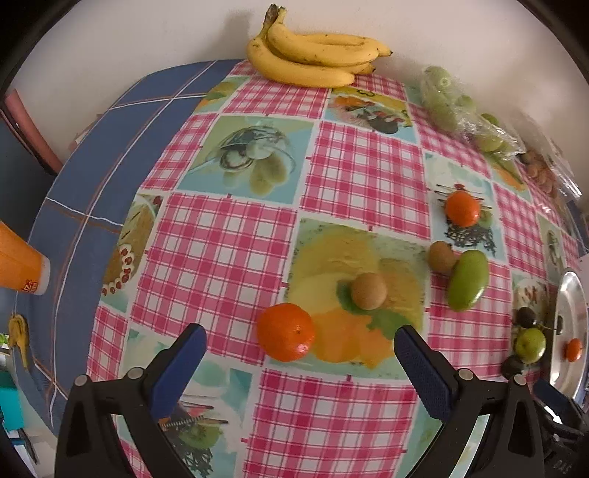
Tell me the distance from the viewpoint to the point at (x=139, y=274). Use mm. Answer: Maybe 161 mm.
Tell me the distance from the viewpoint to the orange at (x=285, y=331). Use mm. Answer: Maybe 125 mm.
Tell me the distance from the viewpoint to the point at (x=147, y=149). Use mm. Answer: Maybe 210 mm.
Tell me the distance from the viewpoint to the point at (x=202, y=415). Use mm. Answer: Maybe 127 mm.
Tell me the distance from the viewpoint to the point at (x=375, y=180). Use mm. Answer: Maybe 198 mm.
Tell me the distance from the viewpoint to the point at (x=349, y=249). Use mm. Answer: Maybe 174 mm.
